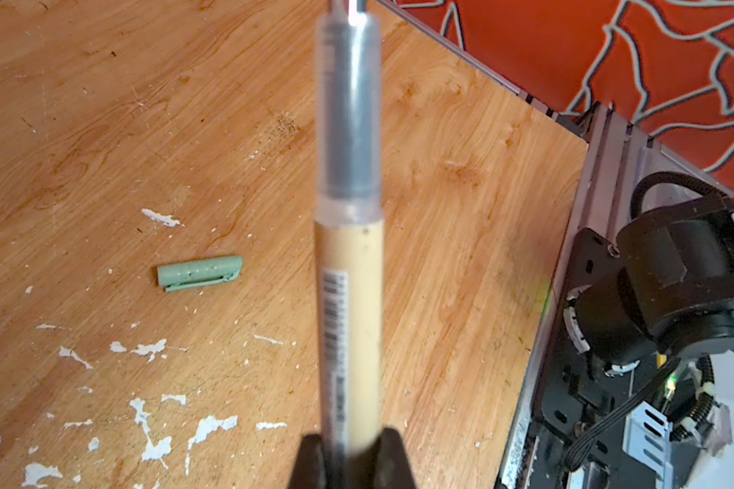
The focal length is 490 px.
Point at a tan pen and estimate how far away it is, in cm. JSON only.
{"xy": [352, 164], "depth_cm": 7.6}
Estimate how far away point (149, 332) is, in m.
0.318
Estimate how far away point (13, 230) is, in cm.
32.6
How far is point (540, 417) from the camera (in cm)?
36.7
